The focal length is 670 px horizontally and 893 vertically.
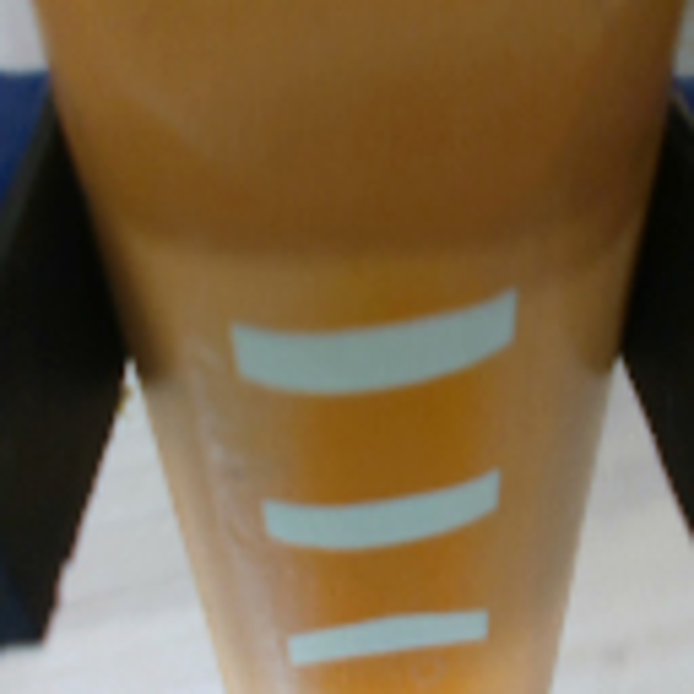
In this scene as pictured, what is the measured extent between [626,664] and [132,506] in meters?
0.117

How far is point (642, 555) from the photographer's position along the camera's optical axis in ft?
0.458

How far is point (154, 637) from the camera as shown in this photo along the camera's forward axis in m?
0.137

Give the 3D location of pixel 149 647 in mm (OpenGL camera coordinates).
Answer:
(-41, -46, -138)

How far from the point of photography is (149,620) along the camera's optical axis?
0.439ft

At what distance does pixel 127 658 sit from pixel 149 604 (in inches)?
0.59

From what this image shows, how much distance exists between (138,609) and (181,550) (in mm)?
16

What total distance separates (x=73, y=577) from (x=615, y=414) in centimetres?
10.1

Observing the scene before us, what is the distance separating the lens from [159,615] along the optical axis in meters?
0.134

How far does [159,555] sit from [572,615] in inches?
3.48

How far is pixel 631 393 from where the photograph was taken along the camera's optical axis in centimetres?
11.7

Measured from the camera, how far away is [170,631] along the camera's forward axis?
0.136m

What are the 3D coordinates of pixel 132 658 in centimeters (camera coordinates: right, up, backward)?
(-4.4, -4.9, -14.0)

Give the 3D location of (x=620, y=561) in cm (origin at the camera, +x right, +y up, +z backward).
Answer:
(5.6, -3.4, -14.0)

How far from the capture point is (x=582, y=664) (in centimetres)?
15.8

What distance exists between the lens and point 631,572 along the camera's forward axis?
142 millimetres

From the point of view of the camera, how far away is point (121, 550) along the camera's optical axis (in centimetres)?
12.3

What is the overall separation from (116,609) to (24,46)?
0.273 ft
